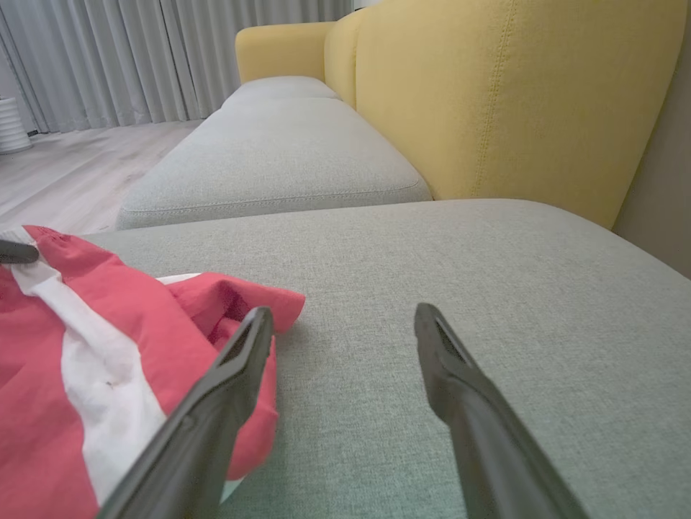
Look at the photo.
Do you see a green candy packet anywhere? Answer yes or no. No
Is a yellow upholstered backrest visible? Answer yes or no. Yes
